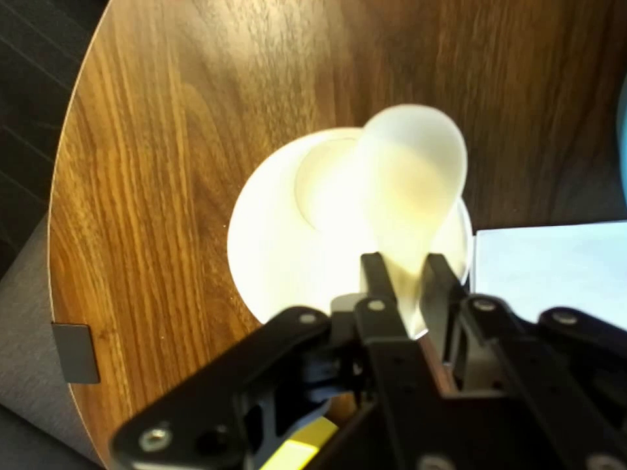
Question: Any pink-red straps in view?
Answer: No

